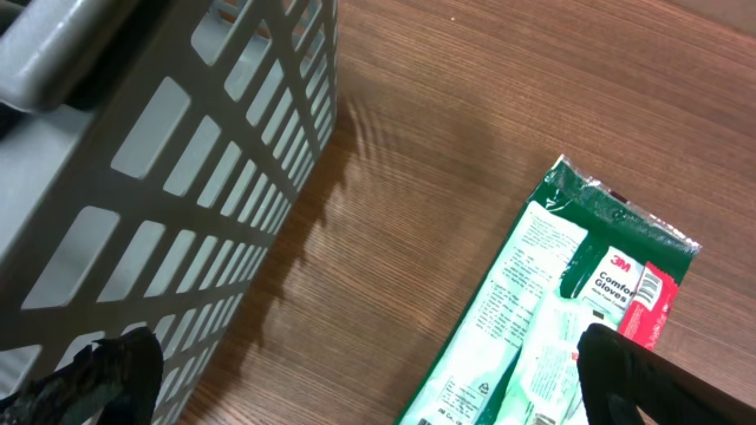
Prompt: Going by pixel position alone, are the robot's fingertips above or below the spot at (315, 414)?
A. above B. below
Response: A.

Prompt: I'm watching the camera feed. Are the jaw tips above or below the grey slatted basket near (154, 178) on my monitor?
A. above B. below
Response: B.

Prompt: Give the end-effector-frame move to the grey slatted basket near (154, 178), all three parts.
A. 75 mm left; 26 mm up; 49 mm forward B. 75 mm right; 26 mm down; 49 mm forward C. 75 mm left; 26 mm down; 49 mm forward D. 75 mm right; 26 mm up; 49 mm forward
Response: A.

